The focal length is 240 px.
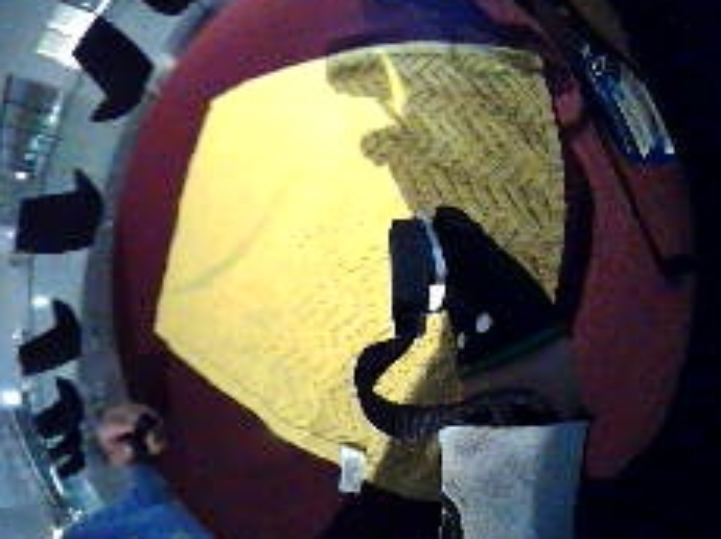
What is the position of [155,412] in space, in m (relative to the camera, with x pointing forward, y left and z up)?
(0.193, 0.230, -0.182)

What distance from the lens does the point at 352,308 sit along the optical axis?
0.427ft

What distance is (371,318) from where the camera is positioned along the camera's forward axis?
0.127 metres

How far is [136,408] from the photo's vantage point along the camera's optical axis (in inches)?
6.77

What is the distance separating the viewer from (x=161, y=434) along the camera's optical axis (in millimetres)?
176

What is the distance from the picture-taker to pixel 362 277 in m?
0.130

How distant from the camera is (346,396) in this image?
0.127 metres

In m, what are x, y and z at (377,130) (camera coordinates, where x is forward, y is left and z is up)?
(0.136, -0.014, 0.083)

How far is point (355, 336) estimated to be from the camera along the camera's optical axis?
0.129 metres

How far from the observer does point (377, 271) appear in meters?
0.128

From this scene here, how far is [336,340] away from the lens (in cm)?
13.1

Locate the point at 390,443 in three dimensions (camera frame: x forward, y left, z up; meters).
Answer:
(0.119, -0.022, -0.094)
